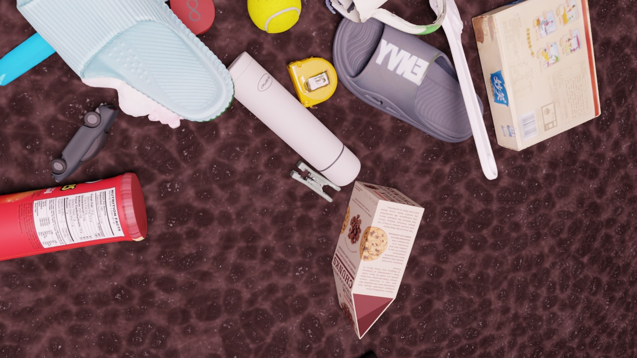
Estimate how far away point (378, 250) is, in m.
0.640
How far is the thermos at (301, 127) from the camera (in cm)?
61.3
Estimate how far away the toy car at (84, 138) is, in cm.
55.8
